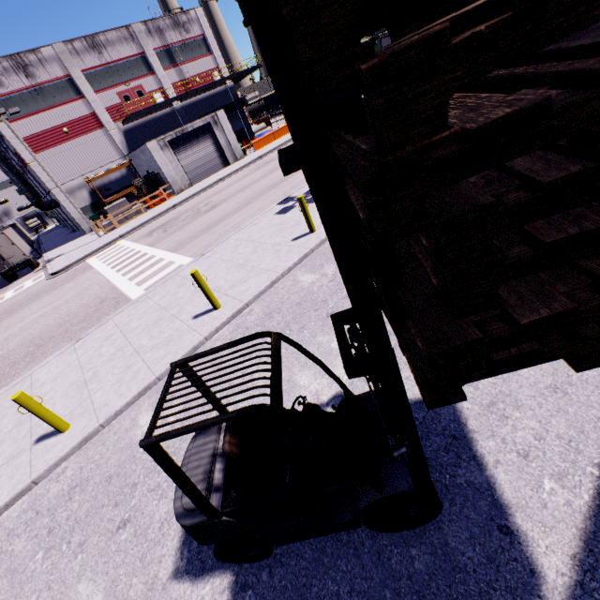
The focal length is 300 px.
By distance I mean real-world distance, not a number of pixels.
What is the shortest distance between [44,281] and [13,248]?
8.35m

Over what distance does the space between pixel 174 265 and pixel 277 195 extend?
6.58 metres

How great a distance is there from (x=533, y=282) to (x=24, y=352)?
1558 cm

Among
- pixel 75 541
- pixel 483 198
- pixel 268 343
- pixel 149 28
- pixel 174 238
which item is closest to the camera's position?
pixel 483 198

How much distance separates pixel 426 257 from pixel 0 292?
34.3 meters

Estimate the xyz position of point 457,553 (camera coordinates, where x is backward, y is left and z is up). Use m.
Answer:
(-2.77, -1.46, -2.34)

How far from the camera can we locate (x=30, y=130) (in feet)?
91.0

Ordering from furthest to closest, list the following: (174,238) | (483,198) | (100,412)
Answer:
(174,238), (100,412), (483,198)

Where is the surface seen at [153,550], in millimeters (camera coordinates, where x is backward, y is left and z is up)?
(-3805, 1861, -3180)

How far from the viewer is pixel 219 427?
3396mm

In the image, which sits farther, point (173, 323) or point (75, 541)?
point (173, 323)

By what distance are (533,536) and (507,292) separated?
2.95m

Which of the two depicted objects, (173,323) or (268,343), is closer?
(268,343)

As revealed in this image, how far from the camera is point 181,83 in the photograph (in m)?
32.1

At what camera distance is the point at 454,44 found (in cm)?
59

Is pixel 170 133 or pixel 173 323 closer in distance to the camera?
pixel 173 323

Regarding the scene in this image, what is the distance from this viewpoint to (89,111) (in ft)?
98.9

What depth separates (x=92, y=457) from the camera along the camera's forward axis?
5.51 metres

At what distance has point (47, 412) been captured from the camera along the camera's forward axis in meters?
5.94

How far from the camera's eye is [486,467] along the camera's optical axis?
3.20 metres

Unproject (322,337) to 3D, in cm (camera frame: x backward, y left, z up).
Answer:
(-575, -42, -73)

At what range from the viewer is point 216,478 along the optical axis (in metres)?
2.92

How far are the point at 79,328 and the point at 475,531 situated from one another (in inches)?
521
